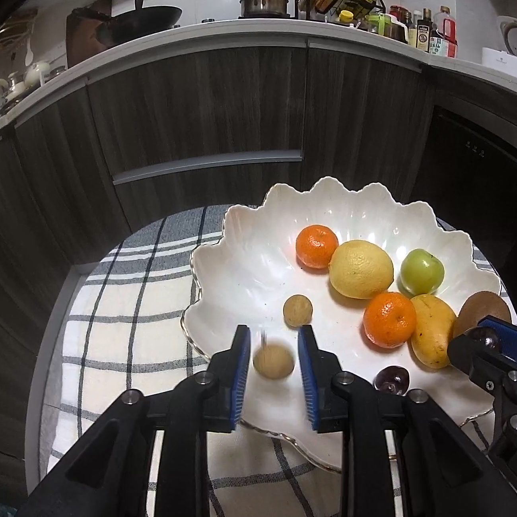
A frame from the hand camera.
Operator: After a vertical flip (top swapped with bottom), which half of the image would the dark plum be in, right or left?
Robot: right
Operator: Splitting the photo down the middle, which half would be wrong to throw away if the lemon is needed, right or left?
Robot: right
